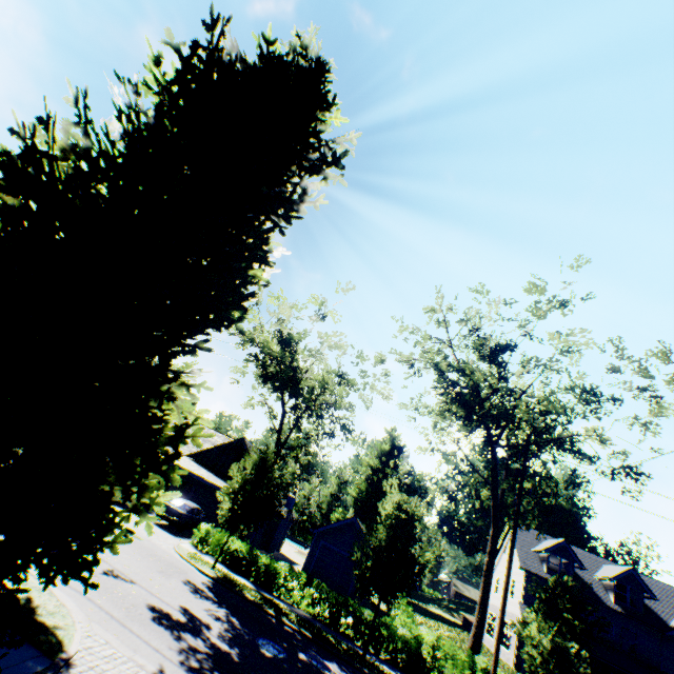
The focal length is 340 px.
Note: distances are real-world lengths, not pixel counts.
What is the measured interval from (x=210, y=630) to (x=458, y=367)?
61.5 ft

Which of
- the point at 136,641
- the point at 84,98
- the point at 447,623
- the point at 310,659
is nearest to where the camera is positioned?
the point at 84,98

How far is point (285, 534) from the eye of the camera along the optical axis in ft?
121

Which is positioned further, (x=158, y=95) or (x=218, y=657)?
(x=218, y=657)

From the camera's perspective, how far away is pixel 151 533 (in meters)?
6.05

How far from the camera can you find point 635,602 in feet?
91.6

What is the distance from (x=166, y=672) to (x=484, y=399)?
21021 millimetres

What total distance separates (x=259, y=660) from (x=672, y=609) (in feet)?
124

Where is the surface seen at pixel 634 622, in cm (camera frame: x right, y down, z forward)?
(2335, 2244, 2645)

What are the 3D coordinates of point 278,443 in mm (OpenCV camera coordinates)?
(-4027, 7365, 23219)

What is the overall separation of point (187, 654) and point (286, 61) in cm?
1544

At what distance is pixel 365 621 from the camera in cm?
1688

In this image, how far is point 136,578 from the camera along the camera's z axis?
457 inches

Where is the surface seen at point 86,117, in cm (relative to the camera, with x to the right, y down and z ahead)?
(-415, -364, 559)

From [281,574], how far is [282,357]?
12710mm

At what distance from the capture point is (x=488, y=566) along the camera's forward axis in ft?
67.8

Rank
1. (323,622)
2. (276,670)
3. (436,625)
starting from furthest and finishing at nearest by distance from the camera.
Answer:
(436,625) → (323,622) → (276,670)

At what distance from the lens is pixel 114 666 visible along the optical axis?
270 inches

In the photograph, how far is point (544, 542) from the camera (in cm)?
3181

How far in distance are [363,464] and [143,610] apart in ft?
170

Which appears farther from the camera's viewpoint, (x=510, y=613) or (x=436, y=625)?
(x=436, y=625)

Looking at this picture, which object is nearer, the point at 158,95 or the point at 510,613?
the point at 158,95

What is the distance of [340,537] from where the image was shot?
2762 cm
